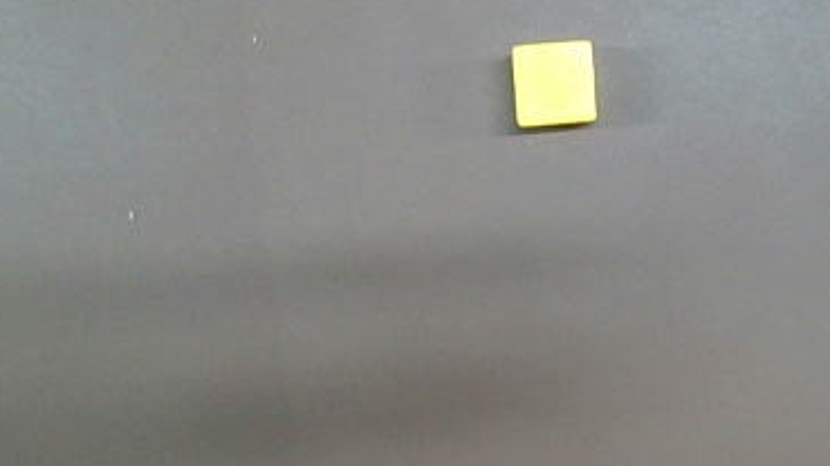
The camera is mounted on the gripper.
estimated width of the small yellow block near (552,70): 49 mm.
